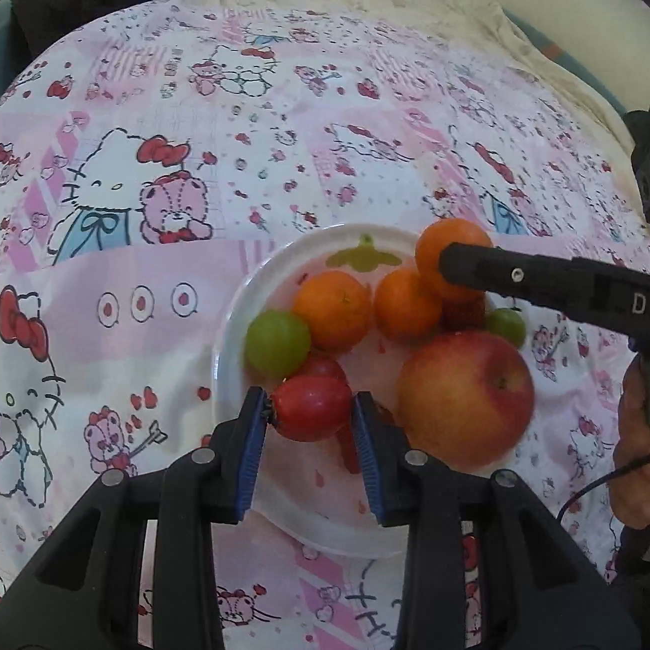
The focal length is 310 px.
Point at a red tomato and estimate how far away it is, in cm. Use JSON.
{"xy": [311, 407], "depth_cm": 10.9}
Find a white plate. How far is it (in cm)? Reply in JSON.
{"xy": [231, 350], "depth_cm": 14.8}
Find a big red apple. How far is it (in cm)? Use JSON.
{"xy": [466, 392], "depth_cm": 12.3}
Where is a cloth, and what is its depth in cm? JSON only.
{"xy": [156, 150], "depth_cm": 18.3}
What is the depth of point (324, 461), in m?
0.159
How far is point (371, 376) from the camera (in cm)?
18.3
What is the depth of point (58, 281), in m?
0.129
